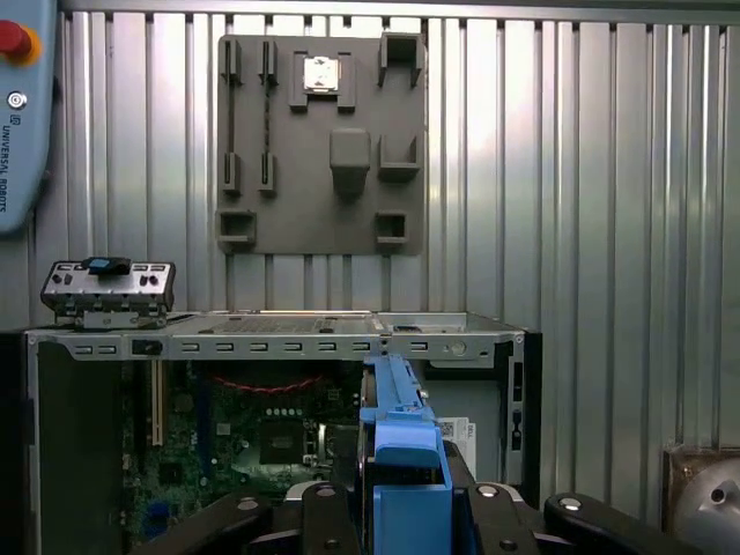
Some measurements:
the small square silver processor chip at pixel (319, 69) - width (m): 0.034
